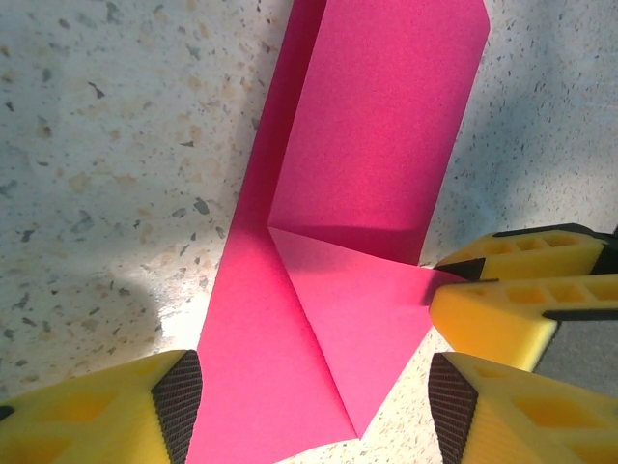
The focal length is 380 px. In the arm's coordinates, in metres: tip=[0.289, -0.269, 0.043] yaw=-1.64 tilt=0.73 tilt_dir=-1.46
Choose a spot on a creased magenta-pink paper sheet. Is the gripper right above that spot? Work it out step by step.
Creased magenta-pink paper sheet: pixel (316, 324)
Where the gripper would land: (245, 315)
Gap right in the image ≈ 0.023 m
Gap up in the image ≈ -0.009 m
Image right, in the arm's axes = (cos(yaw), sin(yaw)) = (cos(-1.64), sin(-1.64)) = (-0.069, -0.998)
Image up, in the arm's axes = (-sin(yaw), cos(yaw)) = (0.998, -0.069)
Move = gap right * image right + gap up * image up = 0.023 * (-0.069, -0.998) + (-0.009) * (0.998, -0.069) = (-0.011, -0.022) m
New position = tip + move = (0.289, -0.269) + (-0.011, -0.022) = (0.278, -0.291) m
Length of the move = sqrt((-0.011)^2 + (-0.022)^2) = 0.025 m
Lined up (within 0.02 m)? 0.025 >= 0.02, so no
